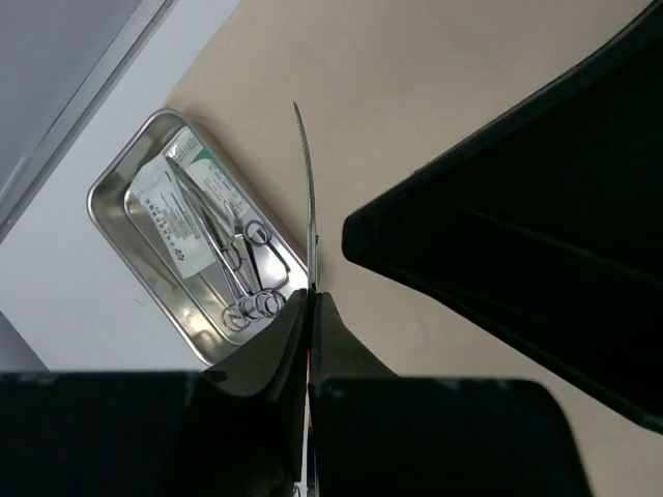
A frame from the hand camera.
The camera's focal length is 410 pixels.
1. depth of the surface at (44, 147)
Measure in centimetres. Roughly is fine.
51 centimetres
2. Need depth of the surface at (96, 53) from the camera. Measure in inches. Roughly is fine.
18 inches
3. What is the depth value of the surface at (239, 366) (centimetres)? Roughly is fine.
8 centimetres
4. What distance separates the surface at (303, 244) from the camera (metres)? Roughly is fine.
0.41 metres
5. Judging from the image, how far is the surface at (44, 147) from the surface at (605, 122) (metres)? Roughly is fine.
0.61 metres
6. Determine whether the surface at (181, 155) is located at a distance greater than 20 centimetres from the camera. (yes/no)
Yes
